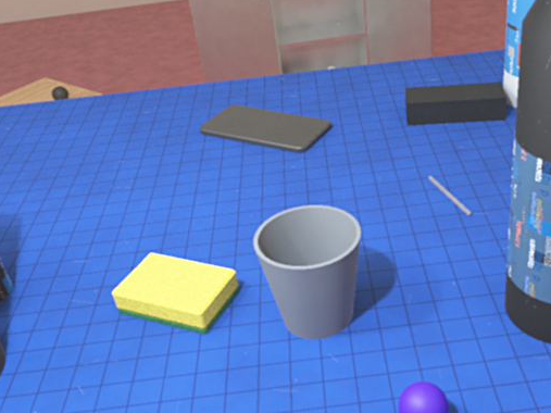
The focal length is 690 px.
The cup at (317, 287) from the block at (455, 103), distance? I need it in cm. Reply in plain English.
Estimated: 39.1 cm.
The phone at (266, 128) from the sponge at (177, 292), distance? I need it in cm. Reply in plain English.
Estimated: 32.2 cm.
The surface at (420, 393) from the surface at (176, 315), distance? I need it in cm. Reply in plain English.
Estimated: 21.9 cm.
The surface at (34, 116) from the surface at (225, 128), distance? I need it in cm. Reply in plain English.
Estimated: 29.7 cm.
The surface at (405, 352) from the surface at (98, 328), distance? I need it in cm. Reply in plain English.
Estimated: 25.9 cm.
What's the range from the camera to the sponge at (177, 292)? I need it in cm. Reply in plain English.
The sponge at (177, 292) sits about 58.2 cm away.
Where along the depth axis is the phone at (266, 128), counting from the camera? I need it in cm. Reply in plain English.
Around 84.9 cm.
